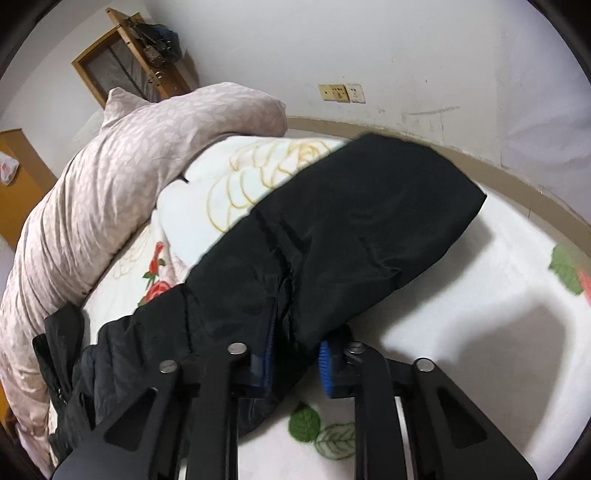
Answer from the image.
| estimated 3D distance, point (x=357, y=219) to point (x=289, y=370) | 8.4 cm |
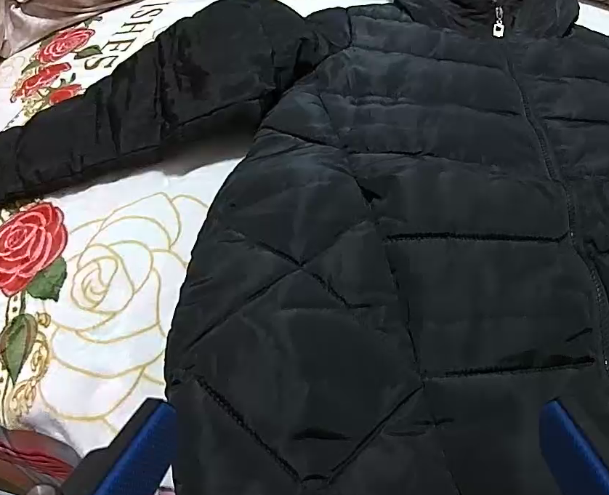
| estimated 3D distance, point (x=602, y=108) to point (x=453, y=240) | 24.0 cm |
